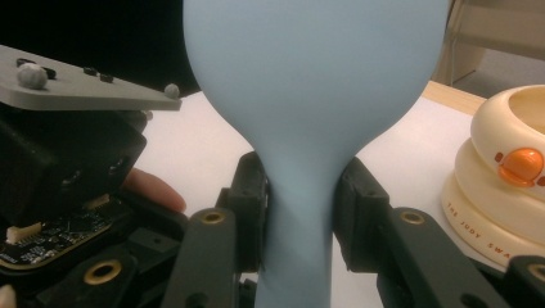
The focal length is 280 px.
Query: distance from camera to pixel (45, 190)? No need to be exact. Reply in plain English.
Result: Its depth is about 85 millimeters.
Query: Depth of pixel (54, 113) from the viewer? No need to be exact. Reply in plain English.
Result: Approximately 86 millimeters.
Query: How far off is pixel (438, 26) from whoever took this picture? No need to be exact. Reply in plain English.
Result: It's about 69 millimeters away.
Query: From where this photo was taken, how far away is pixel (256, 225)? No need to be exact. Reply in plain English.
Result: 71 millimeters or so.
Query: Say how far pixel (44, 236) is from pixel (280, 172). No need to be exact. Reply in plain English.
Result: roughly 81 millimeters
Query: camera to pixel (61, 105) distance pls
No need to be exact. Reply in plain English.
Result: 73 millimeters, roughly.
